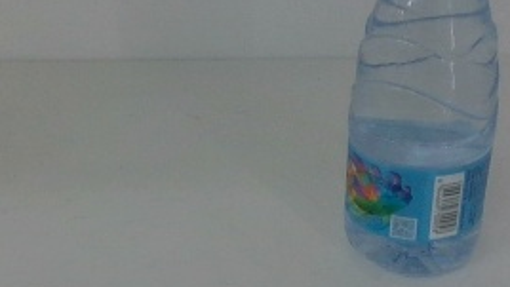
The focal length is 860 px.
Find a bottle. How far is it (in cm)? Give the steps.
Position in the image: (425, 90)
Endpoints: (357, 81), (497, 92)
Size in the image = sqrt((497 - 357)**2 + (92 - 81)**2) = 140 px
True size ~ 5.9 cm
Distance = focal length * true size / size in the image = 860 * 5.9 / 140 = 36.2 cm
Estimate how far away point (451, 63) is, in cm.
35.0
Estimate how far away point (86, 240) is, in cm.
43.6
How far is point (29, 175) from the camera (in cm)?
49.4
